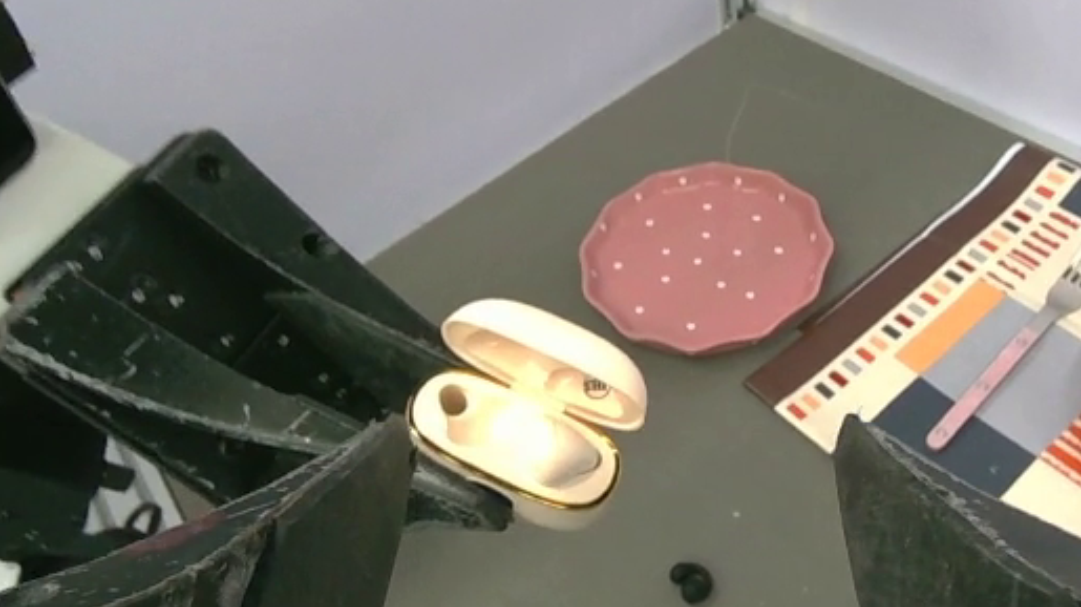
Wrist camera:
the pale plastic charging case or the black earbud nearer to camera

pale plastic charging case

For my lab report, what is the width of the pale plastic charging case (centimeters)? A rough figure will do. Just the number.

5

